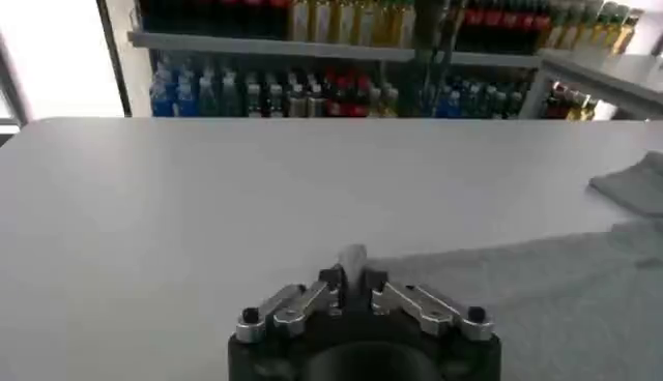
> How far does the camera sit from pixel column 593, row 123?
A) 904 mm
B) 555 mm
B
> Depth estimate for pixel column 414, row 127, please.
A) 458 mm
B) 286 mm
A
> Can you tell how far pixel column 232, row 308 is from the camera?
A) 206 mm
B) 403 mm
A
